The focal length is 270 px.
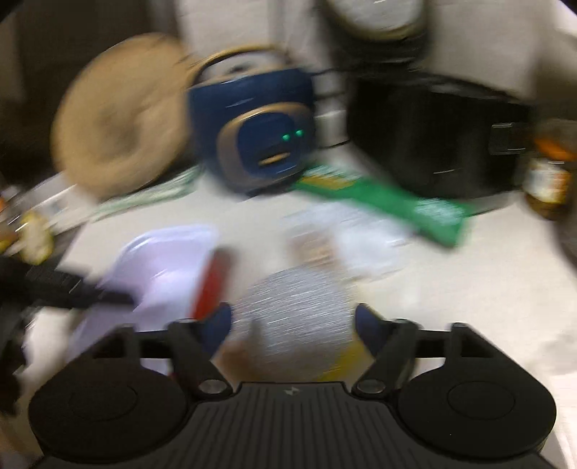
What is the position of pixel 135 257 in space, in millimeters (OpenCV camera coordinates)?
(-164, 15, 248)

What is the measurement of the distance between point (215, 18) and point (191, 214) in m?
0.398

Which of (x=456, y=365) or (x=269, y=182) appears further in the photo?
(x=269, y=182)

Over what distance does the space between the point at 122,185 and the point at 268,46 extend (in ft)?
1.256

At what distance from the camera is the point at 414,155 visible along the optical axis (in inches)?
10.64

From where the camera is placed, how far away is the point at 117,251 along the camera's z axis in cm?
34.2

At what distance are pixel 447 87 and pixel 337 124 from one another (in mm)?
324

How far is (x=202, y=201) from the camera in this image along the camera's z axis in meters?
0.419

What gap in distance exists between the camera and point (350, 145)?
408 millimetres

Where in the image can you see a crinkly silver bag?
(299, 314)

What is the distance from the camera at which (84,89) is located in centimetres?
36.8

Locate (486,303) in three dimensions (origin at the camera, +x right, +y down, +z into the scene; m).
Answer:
(0.184, 0.056, 0.201)

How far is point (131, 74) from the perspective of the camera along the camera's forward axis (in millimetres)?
372

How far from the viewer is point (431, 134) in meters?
0.241

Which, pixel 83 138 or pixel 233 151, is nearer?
pixel 233 151

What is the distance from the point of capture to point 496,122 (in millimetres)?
203

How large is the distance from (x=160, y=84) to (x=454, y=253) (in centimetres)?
53.4
